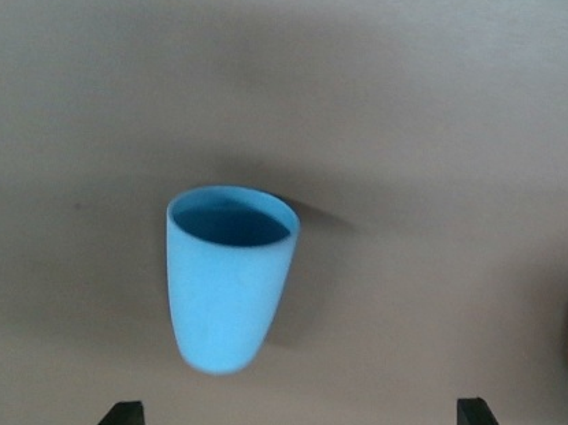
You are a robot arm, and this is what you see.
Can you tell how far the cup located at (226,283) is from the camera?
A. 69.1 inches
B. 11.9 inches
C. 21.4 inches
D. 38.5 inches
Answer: B
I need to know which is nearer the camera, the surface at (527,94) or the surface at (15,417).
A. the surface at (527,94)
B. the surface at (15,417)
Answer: A
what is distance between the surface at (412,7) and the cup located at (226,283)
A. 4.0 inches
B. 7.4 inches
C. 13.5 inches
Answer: B
